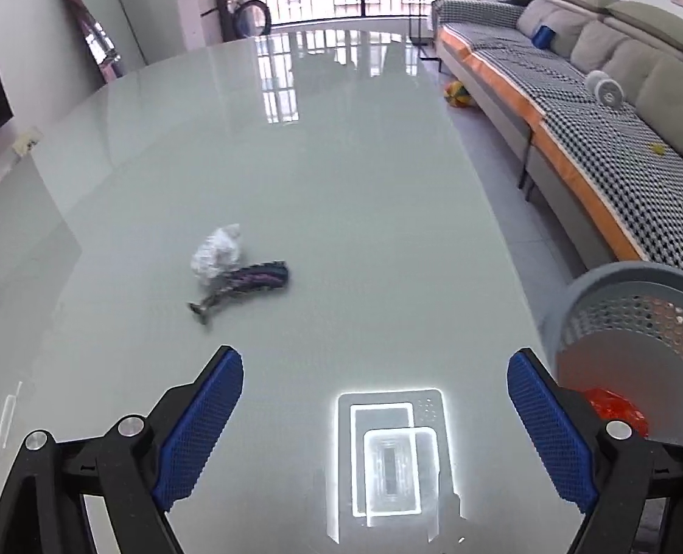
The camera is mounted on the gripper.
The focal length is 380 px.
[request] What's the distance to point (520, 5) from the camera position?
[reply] Approximately 192.4 centimetres
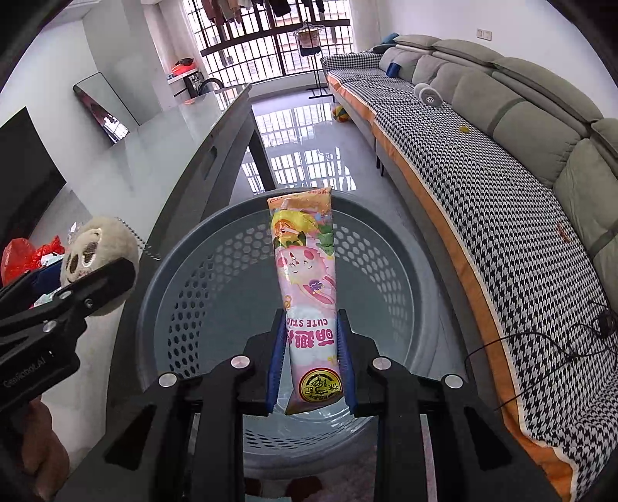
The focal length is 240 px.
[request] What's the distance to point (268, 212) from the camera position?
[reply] Approximately 25.9 centimetres
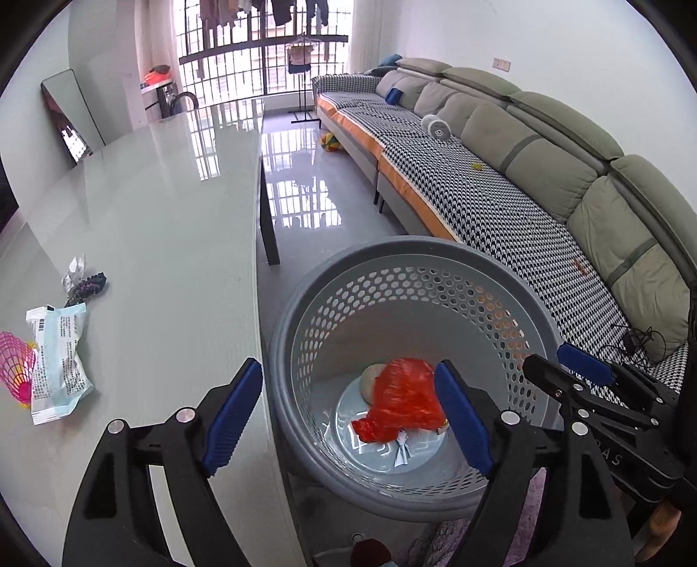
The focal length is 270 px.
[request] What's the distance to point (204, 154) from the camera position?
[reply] Approximately 36.0 centimetres
